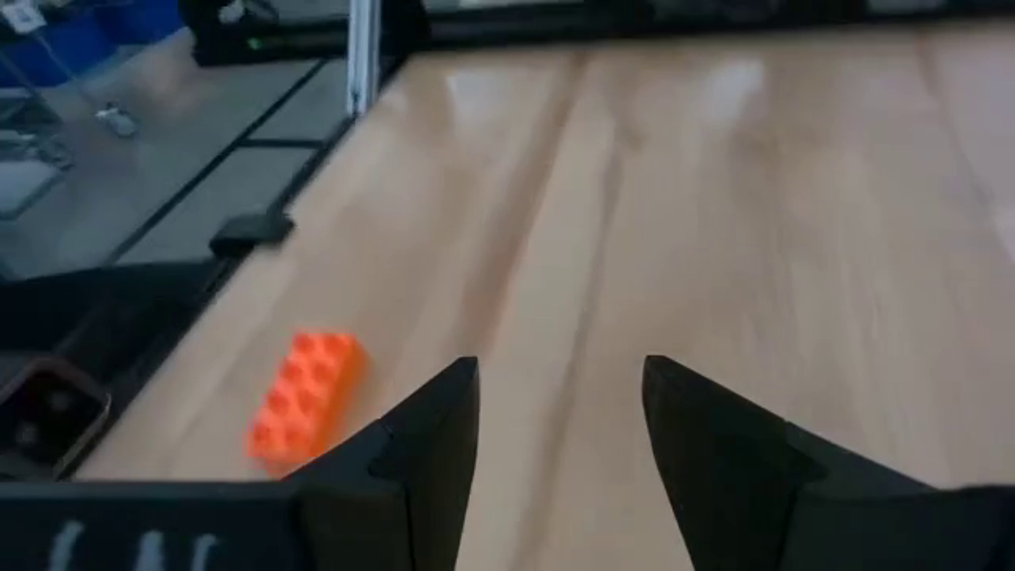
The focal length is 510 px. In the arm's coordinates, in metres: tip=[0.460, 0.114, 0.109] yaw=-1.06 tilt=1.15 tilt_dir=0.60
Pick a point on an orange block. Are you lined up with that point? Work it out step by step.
Orange block: pixel (305, 395)
Where the gripper would land if lowered vertically: (598, 547)
Gap right in the picture ≈ -0.121 m
Gap up in the picture ≈ 0.063 m
Picture right, in the arm's axes = (cos(yaw), sin(yaw)) = (cos(-1.06), sin(-1.06)) = (0.489, -0.872)
Picture up, in the arm's axes = (-sin(yaw), cos(yaw)) = (0.872, 0.489)
Move = gap right × picture right + gap up × picture up = -0.121 × (0.489, -0.872) + 0.063 × (0.872, 0.489) = (-0.004, 0.136) m
Target = tip + move = (0.460, 0.114) + (-0.004, 0.136) = (0.456, 0.250) m
Distance to move = √((-0.004)² + 0.136²) = 0.136 m
Lined up (within 0.02 m)? 0.136 ≥ 0.02, so no
